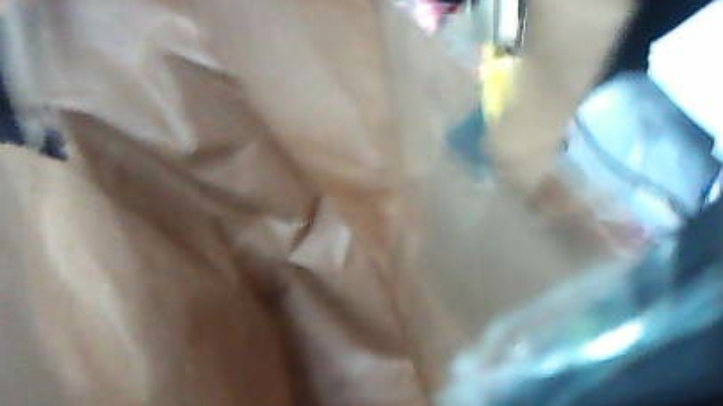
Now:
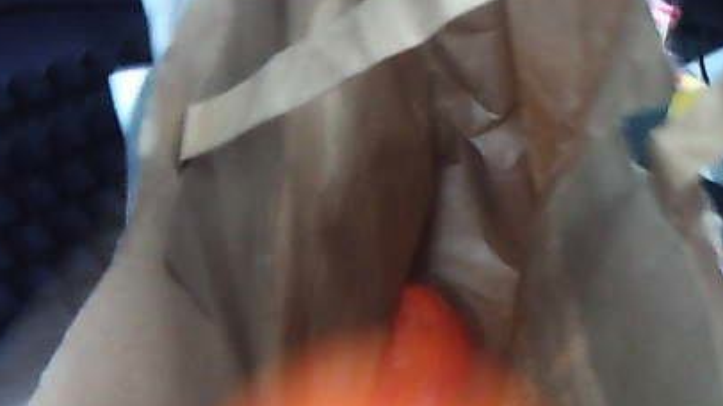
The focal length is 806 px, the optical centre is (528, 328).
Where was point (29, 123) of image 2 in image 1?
out of view
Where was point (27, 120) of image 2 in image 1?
out of view
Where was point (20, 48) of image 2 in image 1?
out of view
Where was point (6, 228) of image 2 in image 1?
out of view
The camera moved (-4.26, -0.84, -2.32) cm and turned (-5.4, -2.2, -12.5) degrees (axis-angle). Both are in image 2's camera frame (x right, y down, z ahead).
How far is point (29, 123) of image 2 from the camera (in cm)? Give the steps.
Same point in image 1: out of view, so can't triangulate
Estimated depth ≈ 39.4 cm
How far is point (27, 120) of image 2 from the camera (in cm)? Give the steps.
Same point in image 1: out of view, so can't triangulate
Estimated depth ≈ 39.4 cm
